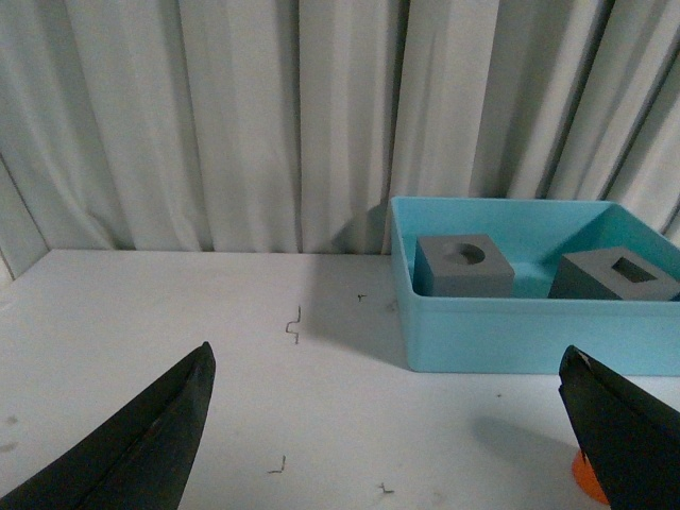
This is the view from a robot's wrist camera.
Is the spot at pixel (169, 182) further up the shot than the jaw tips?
Yes.
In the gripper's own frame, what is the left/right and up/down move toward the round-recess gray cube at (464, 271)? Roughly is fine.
5 in to the right / 6 in down.
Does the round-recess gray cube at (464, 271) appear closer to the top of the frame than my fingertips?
Yes.
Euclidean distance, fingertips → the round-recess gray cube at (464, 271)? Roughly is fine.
14 in.
